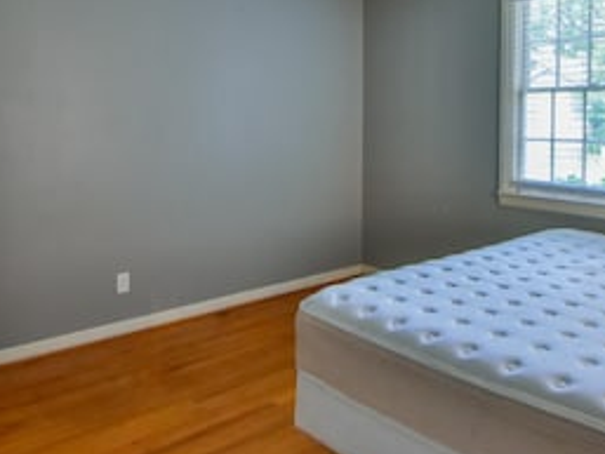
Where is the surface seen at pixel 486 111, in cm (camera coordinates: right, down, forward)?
(129, -81, 408)

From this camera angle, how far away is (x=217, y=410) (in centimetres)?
305

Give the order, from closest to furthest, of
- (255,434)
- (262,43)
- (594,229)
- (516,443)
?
1. (516,443)
2. (255,434)
3. (594,229)
4. (262,43)

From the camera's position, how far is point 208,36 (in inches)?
161

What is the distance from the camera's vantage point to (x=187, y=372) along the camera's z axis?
3.47m

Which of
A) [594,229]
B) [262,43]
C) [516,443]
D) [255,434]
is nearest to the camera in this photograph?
[516,443]

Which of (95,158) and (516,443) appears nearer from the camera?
(516,443)

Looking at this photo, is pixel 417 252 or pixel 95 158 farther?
pixel 417 252

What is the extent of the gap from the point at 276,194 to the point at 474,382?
300 centimetres

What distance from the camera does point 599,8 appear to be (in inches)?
132

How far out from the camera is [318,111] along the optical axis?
475cm

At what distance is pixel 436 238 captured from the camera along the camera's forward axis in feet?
15.0

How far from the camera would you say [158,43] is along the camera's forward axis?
3893 mm

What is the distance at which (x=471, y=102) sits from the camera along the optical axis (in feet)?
13.7

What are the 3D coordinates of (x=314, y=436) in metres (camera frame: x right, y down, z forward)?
(0.07, 0.75, 2.38)

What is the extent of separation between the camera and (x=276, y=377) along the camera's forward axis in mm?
3353

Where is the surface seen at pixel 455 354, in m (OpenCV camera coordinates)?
(0.48, 0.38, 1.90)

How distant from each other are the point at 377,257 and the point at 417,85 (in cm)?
146

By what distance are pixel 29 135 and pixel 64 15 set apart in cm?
70

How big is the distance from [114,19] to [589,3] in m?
2.86

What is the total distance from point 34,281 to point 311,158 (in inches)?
81.4

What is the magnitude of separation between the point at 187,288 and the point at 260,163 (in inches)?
39.2

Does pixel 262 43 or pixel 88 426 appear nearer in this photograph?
pixel 88 426
